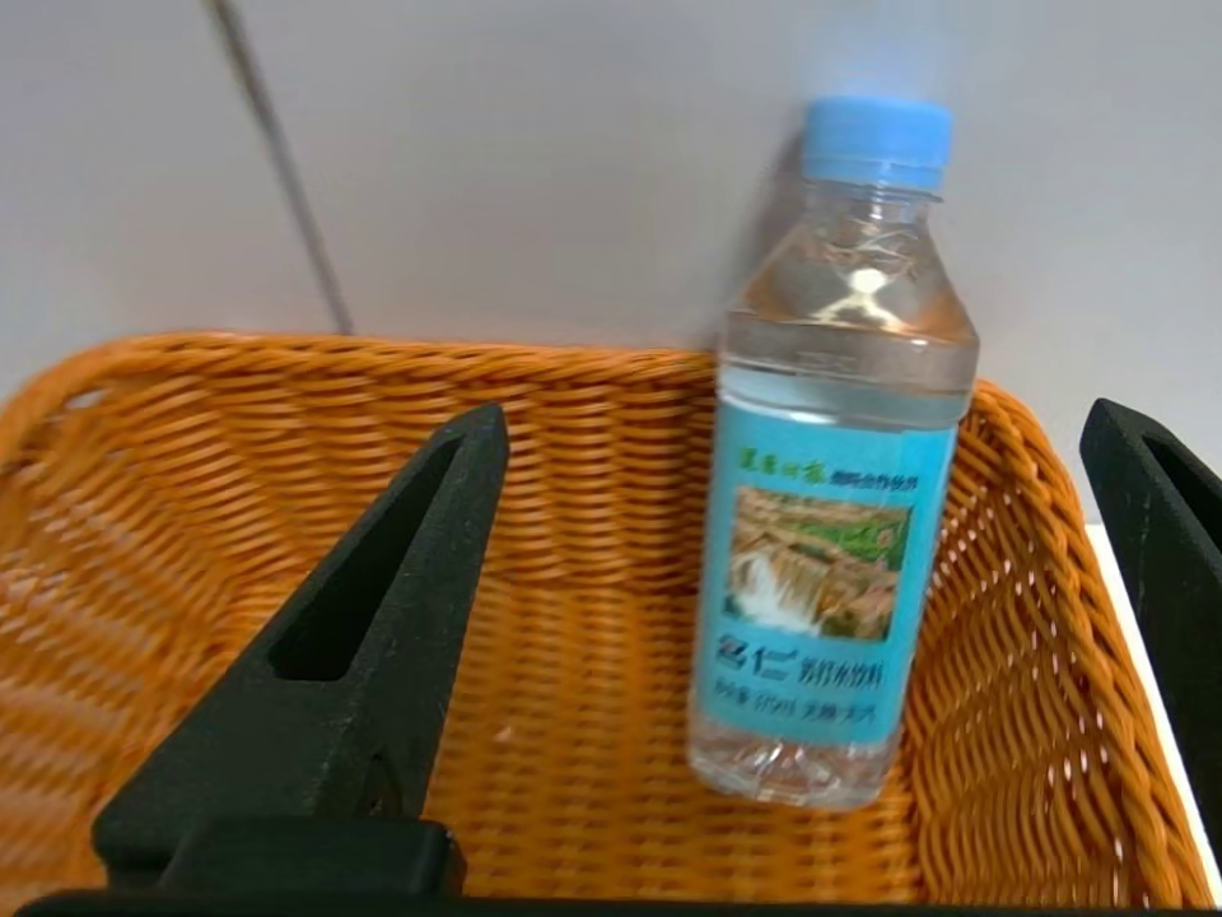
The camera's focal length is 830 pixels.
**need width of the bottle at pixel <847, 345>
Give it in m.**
The bottle at pixel <847, 345>: about 0.053 m.

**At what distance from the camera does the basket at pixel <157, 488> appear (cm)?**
Its depth is about 25.1 cm.

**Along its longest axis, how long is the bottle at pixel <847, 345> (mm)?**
I'd put the bottle at pixel <847, 345> at 171 mm.

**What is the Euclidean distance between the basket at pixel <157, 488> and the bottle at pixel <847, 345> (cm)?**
Approximately 21.4 cm.

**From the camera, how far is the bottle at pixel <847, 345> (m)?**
Roughly 0.180 m.

